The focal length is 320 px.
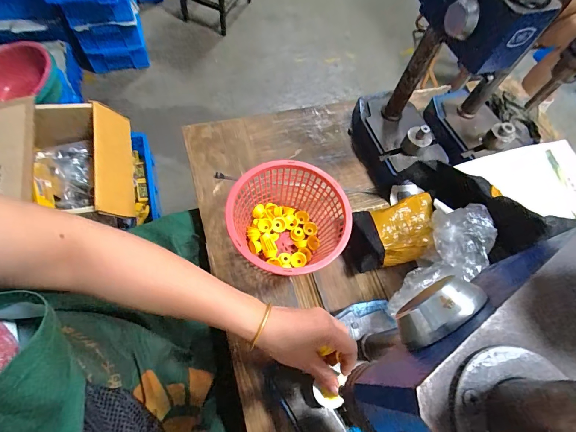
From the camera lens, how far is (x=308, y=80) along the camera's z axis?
1.489 metres

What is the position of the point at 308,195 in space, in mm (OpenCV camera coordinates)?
(34, -33, 518)

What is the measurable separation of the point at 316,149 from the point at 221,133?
18.6 cm

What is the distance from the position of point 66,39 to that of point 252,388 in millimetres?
1357

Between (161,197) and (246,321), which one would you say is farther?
(161,197)

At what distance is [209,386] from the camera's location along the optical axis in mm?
442

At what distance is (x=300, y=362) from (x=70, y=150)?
83.2cm

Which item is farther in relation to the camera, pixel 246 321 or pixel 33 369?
pixel 246 321

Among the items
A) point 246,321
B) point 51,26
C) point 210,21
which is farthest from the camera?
point 210,21

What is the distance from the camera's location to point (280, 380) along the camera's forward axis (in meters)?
0.436

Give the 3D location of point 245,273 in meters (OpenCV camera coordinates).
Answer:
(-0.066, 0.090, 0.498)

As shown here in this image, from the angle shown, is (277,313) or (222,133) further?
(222,133)

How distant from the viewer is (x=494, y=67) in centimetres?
40.6

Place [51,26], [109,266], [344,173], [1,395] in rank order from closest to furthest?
[1,395] < [109,266] < [344,173] < [51,26]

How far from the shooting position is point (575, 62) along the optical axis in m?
0.444

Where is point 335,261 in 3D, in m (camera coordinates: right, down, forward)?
(0.078, 0.076, 0.530)

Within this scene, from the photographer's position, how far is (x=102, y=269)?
301 millimetres

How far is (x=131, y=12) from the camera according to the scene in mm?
1111

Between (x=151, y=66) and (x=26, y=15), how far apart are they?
411 millimetres

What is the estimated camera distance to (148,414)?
34.5 cm

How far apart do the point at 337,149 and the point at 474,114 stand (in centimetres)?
28.6

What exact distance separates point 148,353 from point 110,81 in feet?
4.134

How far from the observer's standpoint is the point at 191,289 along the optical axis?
327 mm
